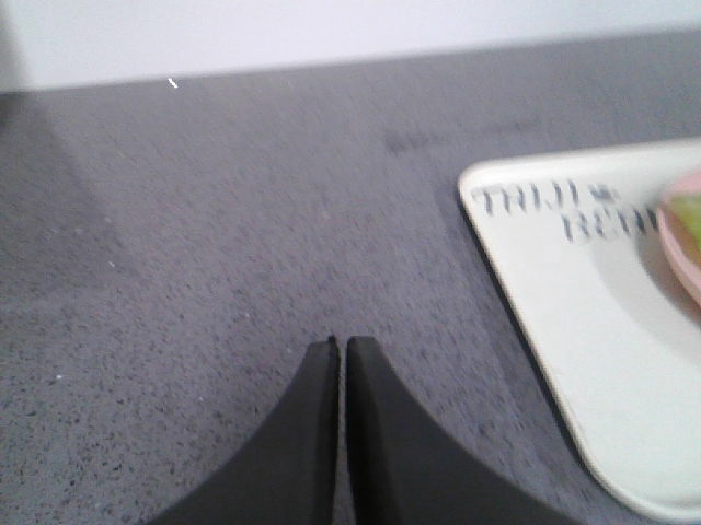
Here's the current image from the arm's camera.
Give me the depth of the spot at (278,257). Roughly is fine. Maybe 15 inches.
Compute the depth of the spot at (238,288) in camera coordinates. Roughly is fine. Roughly 14 inches from the viewpoint.
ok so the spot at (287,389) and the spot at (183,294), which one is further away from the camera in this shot The spot at (183,294), it's more distant.
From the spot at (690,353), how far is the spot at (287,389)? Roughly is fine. approx 12 inches
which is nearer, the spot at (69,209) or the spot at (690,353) The closer one is the spot at (690,353).
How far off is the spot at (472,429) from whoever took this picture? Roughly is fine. Looks like 11 inches.
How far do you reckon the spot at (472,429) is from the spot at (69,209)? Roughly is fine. That's roughly 13 inches.
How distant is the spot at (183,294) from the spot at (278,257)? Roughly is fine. Looks like 3 inches.
